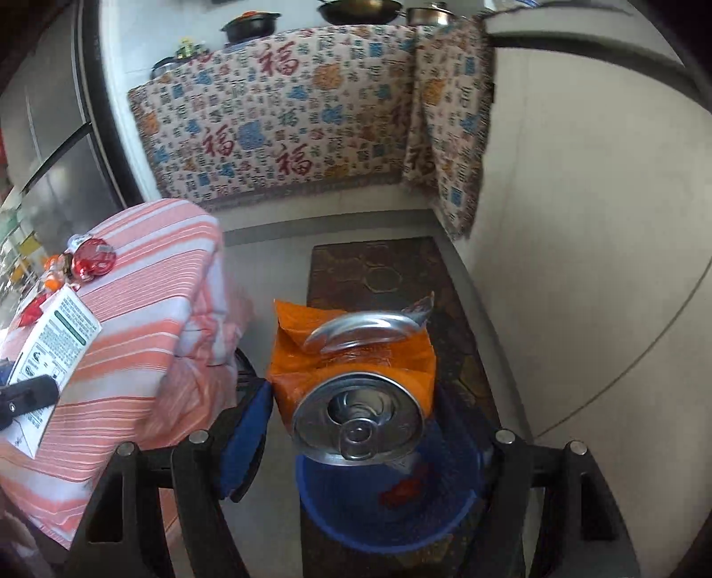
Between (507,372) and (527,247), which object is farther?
(507,372)

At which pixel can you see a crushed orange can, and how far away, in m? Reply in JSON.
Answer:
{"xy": [356, 369], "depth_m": 0.092}

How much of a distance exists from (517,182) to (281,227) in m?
0.882

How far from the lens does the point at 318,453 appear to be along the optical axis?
94mm

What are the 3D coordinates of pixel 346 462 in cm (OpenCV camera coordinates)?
(-0.1, 5.9, 9.2)

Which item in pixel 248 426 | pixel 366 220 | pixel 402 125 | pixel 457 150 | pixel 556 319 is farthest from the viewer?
pixel 366 220

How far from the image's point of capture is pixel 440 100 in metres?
0.546

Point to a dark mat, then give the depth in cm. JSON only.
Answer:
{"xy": [391, 275], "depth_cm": 92.7}

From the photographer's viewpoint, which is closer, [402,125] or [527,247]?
[527,247]

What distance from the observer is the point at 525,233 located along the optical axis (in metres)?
0.451

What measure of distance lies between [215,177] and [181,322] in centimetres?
82.1

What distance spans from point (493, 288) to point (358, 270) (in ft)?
1.578

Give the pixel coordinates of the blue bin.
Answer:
(391,511)

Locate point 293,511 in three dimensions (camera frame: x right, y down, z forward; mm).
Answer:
(-124, 444, 464)

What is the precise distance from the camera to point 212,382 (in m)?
0.324

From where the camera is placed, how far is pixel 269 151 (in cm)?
77.9

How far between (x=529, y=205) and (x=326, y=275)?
2.254ft

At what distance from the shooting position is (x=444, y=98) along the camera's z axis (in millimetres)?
528

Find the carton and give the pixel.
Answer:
[53, 351]

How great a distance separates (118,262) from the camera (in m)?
0.325

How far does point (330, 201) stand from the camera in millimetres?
970
